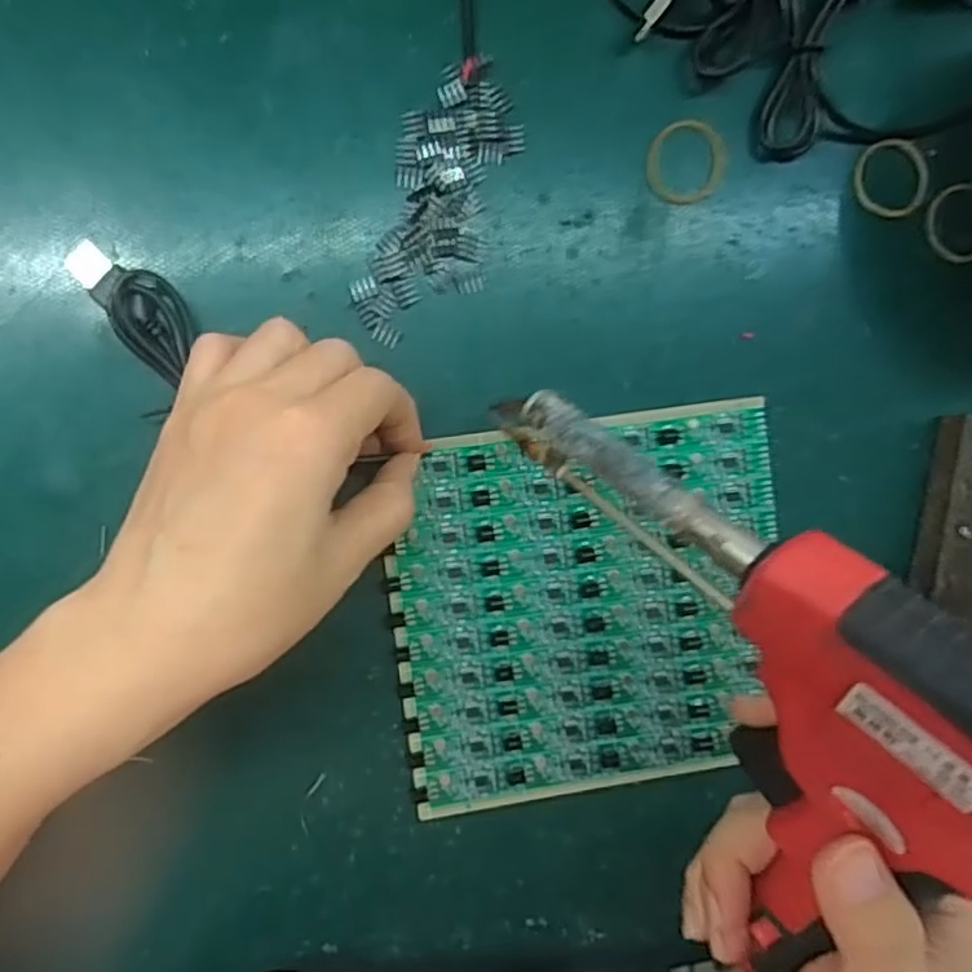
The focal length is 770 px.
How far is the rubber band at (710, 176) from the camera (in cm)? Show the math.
Edges: (685, 119), (685, 206)
Physical size ≈ 3.3 cm
Apparent size = 206 − 119 = 87 px
Depth = focal length × physical size / apparent size = 770 × 3.3 / 87 = 29.2 cm
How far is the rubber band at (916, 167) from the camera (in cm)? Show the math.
Edges: (890, 138), (890, 219)
Physical size ≈ 3.1 cm
Apparent size = 219 − 138 = 81 px
Depth = focal length × physical size / apparent size = 770 × 3.1 / 81 = 29.5 cm
